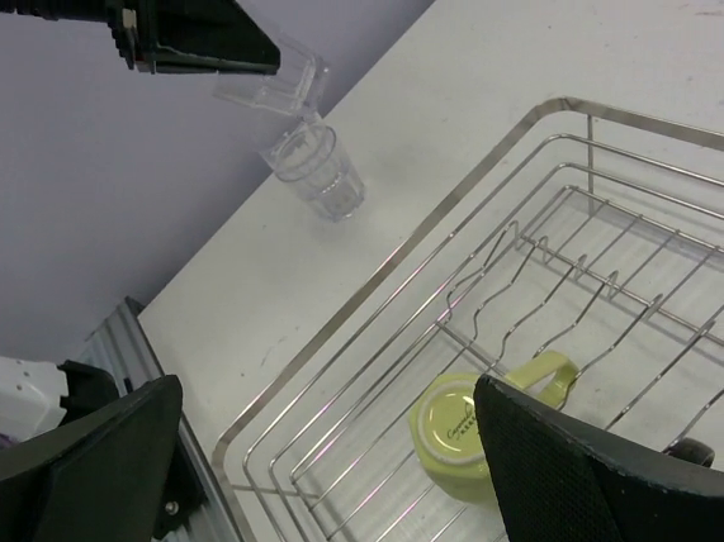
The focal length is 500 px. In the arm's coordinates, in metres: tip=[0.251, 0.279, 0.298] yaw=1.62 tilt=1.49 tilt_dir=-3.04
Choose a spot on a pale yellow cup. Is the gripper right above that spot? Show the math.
Pale yellow cup: at (449, 448)
Spot straight below the gripper: (531, 532)
Error right in the picture: about -0.010 m
Error up in the picture: about 0.023 m
Picture right, in the arm's axes = (cos(yaw), sin(yaw)) = (cos(1.62), sin(1.62)) = (-0.049, 0.999)
Picture up, in the arm's axes = (-sin(yaw), cos(yaw)) = (-0.999, -0.049)
Move = error right * picture right + error up * picture up = -0.010 * (-0.049, 0.999) + 0.023 * (-0.999, -0.049) = (-0.022, -0.011) m
Goal = tip + move = (0.251, 0.279) + (-0.022, -0.011) = (0.229, 0.268) m
Distance to move = sqrt((-0.022)^2 + (-0.011)^2) = 0.025 m
Lined up (within 0.02 m)? 0.025 >= 0.02, so no
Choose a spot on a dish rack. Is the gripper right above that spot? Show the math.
Dish rack: at (576, 246)
Spot straight below the gripper: (531, 532)
Error right in the picture: about 0.088 m
Error up in the picture: about 0.228 m
Picture right, in the arm's axes = (cos(yaw), sin(yaw)) = (cos(1.62), sin(1.62)) = (-0.049, 0.999)
Picture up, in the arm's axes = (-sin(yaw), cos(yaw)) = (-0.999, -0.049)
Move = error right * picture right + error up * picture up = 0.088 * (-0.049, 0.999) + 0.228 * (-0.999, -0.049) = (-0.232, 0.077) m
Goal = tip + move = (0.251, 0.279) + (-0.232, 0.077) = (0.019, 0.356) m
Distance to move = sqrt((-0.232)^2 + 0.077^2) = 0.244 m
Lined up (within 0.02 m)? 0.244 >= 0.02, so no
